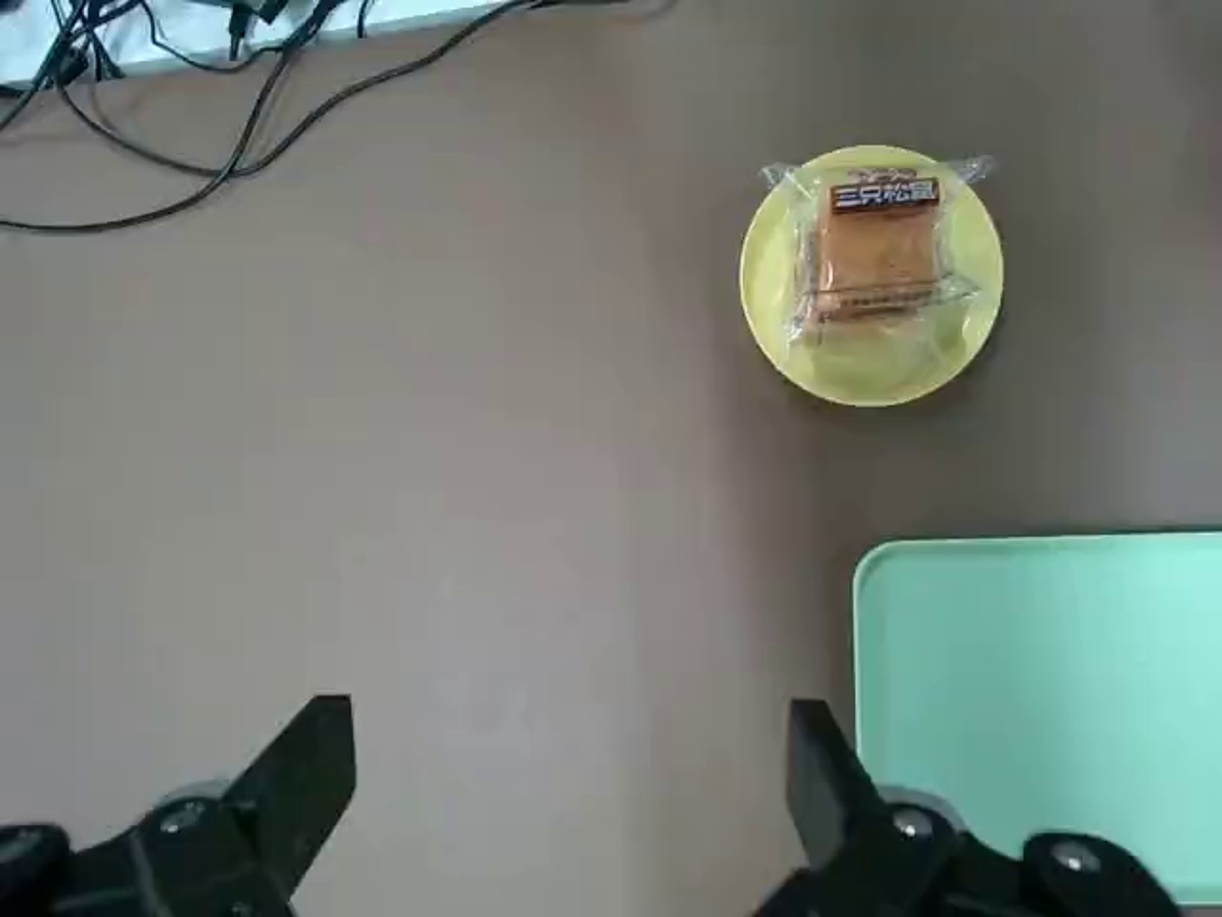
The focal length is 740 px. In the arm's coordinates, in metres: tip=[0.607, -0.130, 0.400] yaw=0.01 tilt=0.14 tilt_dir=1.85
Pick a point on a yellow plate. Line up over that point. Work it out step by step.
Yellow plate: at (766, 268)
Spot straight below the gripper: (632, 541)
Offset right in the picture ≈ 0.099 m
Offset up in the picture ≈ 0.201 m
Picture right, in the arm's axes = (cos(yaw), sin(yaw)) = (cos(0.01), sin(0.01)) = (1.000, 0.010)
Picture up, in the arm's axes = (-sin(yaw), cos(yaw)) = (-0.010, 1.000)
Move = offset right · picture right + offset up · picture up = 0.099 · (1.000, 0.010) + 0.201 · (-0.010, 1.000) = (0.097, 0.202) m
Target = tip + move = (0.607, -0.130) + (0.097, 0.202) = (0.704, 0.072) m
Distance to move = √(0.097² + 0.202²) = 0.224 m
Lined up already (within 0.02 m)? 0.224 ≥ 0.02, so no
